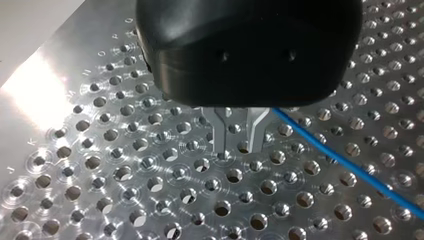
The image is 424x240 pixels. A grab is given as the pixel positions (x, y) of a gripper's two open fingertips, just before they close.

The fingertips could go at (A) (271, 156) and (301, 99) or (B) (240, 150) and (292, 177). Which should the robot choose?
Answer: A

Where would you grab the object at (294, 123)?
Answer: [[270, 146], [303, 108]]

